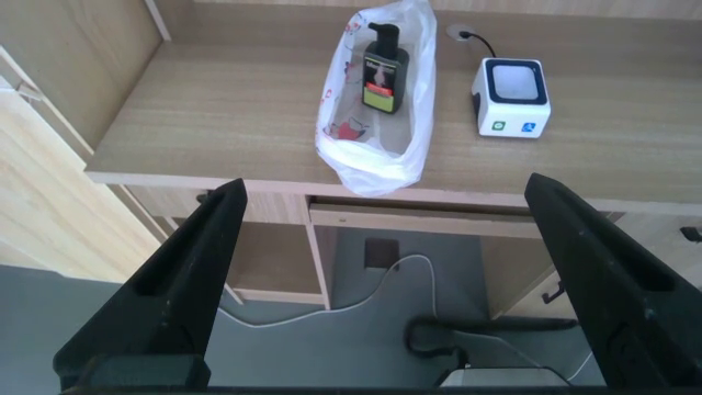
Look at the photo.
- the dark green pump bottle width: 63 mm
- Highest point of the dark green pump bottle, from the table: 129 mm
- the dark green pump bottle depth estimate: 525 mm
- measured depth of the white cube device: 532 mm
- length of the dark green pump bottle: 130 mm
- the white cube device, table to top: 65 mm
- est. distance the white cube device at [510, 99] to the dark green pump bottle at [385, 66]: 189 mm
